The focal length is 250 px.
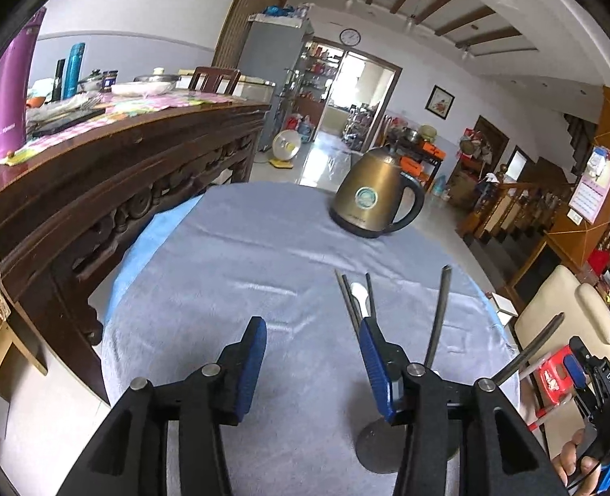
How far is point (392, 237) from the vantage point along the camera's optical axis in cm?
67.1

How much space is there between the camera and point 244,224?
497 millimetres

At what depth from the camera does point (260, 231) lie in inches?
19.38

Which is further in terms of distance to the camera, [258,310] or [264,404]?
[258,310]

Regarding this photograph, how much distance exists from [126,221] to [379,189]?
52.7 centimetres

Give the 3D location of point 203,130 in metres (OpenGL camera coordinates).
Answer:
(-0.223, 0.259, -0.471)

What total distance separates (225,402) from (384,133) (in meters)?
4.788

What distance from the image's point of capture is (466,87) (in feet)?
10.755

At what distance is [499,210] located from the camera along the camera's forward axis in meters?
2.507

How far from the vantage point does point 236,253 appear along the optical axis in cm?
42.0

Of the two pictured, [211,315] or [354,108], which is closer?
[211,315]

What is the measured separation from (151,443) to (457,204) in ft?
17.217

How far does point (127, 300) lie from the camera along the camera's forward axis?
261mm

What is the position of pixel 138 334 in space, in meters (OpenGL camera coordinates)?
(-0.204, -0.103, -0.240)

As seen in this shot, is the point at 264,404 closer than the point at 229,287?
Yes

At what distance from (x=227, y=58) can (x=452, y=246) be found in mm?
3270

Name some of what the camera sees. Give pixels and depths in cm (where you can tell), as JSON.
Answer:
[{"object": "brass kettle", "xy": [372, 200], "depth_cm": 55.8}, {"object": "grey-clothed round table", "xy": [238, 265], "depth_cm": 39.8}, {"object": "purple bottle", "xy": [12, 87]}, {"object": "carved wooden sideboard", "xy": [109, 176], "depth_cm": 24.6}, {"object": "white spoon", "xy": [360, 292], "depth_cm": 43.1}, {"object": "cream armchair", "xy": [552, 295]}]

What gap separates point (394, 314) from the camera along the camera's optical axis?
41.7 cm
